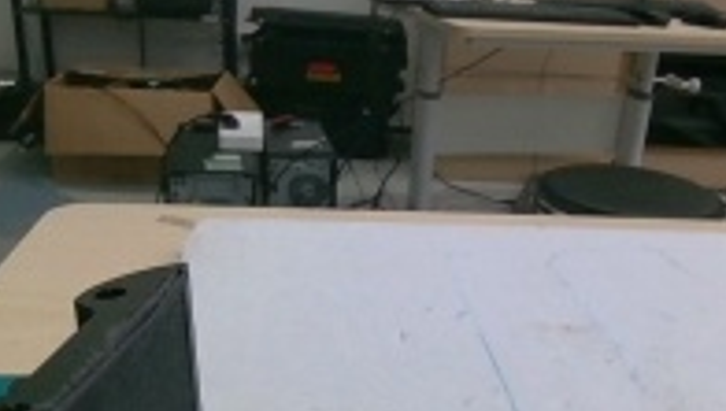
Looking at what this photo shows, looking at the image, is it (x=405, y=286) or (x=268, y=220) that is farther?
(x=268, y=220)

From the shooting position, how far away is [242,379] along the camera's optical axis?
0.294 meters

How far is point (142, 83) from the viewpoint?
2.666 m

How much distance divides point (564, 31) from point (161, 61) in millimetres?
1962

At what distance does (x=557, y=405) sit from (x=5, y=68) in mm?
3107

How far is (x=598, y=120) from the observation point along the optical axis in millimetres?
2110

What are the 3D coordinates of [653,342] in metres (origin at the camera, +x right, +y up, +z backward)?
(0.123, -0.058, -0.330)

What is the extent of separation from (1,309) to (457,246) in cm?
22.4

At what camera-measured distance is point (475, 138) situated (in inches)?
79.97

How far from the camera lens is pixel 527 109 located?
204.6 centimetres

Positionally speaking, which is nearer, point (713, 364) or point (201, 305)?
point (713, 364)

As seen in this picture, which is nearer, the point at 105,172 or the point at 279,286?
the point at 279,286

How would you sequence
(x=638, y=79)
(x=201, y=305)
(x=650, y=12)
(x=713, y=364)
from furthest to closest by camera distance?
1. (x=638, y=79)
2. (x=650, y=12)
3. (x=201, y=305)
4. (x=713, y=364)

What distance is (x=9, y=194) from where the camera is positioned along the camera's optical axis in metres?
2.418

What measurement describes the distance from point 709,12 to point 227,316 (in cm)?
173.9

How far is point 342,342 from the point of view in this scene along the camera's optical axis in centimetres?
32.2

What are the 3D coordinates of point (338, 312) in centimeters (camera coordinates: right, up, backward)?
(-1.0, -4.7, -34.8)

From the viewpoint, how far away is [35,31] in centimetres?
303.0

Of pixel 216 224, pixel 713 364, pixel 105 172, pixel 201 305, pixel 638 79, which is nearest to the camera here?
pixel 713 364

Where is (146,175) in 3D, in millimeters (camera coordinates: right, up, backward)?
(-672, 87, -2567)

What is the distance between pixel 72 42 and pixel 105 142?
2.482 feet

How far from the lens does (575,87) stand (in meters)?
2.286

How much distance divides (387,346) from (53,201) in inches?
88.10
